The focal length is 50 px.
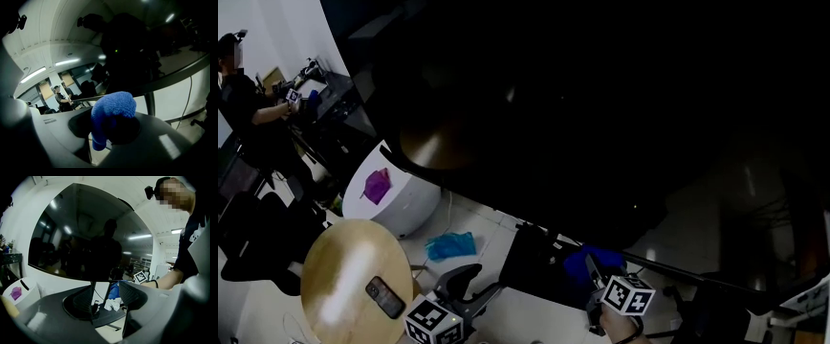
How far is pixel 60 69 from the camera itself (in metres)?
2.024
